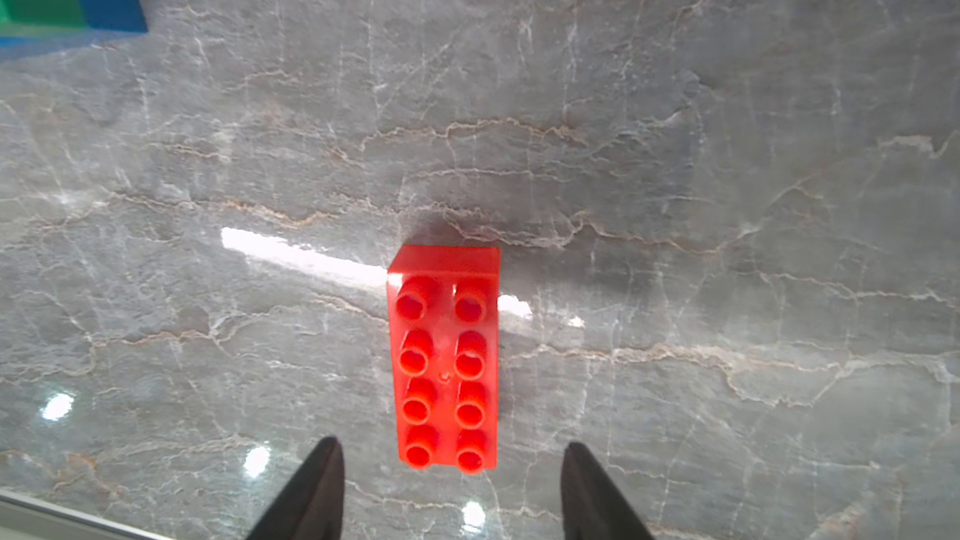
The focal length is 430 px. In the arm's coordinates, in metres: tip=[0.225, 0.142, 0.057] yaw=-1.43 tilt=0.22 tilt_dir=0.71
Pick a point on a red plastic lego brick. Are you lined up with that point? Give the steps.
Red plastic lego brick: pixel (444, 283)
Going straight down, the gripper lands at: (463, 380)
Offset right in the picture: about -0.006 m
Offset up in the picture: about 0.027 m
Picture right, in the arm's axes = (cos(yaw), sin(yaw)) = (cos(-1.43), sin(-1.43)) = (0.140, -0.990)
Picture up, in the arm's axes = (-sin(yaw), cos(yaw)) = (0.990, 0.140)
Move = offset right * picture right + offset up * picture up = -0.006 * (0.140, -0.990) + 0.027 * (0.990, 0.140) = (0.026, 0.010) m
Goal = tip + move = (0.225, 0.142) + (0.026, 0.010) = (0.251, 0.152) m
Length of the move = sqrt(0.026^2 + 0.010^2) = 0.028 m
Lined up (within 0.02 m)? 0.028 >= 0.02, so no
